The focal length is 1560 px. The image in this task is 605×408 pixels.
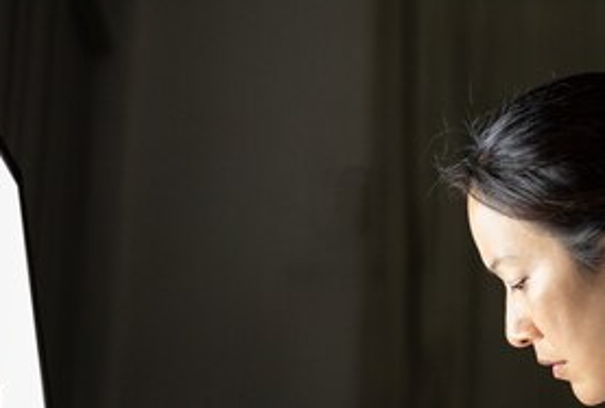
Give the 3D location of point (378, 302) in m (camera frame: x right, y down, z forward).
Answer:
(0.15, 0.19, 3.04)

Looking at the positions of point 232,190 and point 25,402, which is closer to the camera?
point 25,402

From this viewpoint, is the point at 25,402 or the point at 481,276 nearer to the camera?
the point at 25,402

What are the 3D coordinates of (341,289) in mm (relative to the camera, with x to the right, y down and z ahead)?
(79, 171, 3143)

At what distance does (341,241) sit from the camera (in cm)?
316

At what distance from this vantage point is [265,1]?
3325 mm

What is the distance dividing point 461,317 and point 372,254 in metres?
0.22

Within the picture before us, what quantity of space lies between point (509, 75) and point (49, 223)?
3.46 feet

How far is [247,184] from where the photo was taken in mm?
3216

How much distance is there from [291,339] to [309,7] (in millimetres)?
706

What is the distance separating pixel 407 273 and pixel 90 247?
0.61m

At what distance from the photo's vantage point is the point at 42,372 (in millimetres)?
1636

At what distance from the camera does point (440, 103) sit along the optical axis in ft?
10.3

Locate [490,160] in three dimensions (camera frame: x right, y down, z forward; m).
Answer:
(0.18, -0.04, 1.53)

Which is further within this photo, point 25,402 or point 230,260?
point 230,260

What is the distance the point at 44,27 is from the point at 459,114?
99 centimetres

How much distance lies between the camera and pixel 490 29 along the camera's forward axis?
127 inches

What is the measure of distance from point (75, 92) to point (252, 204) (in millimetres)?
454

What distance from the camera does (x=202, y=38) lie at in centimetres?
331

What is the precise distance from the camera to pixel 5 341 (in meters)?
1.43

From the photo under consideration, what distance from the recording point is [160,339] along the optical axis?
3143 mm
